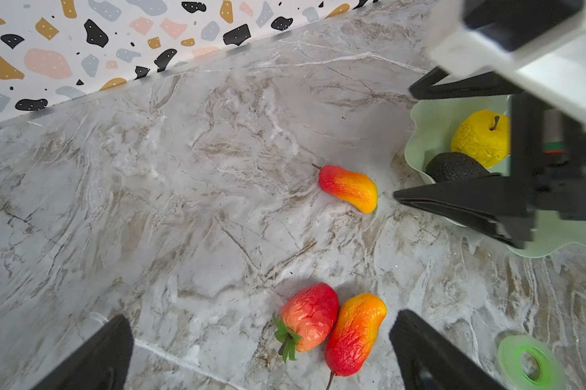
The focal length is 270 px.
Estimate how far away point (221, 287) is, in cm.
32.7
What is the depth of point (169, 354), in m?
0.30
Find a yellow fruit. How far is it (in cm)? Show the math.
Pixel: (483, 137)
Endpoints: (474, 158), (497, 114)
Size in the image = √((497 - 474)² + (158 - 114)²) = 50 px
Actual size ≈ 6.1 cm
Distance = focal length × actual size / size in the image = 270 × 6.1 / 50 = 32.9 cm
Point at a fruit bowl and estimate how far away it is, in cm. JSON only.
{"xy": [438, 117], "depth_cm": 37.9}
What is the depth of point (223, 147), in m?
0.42
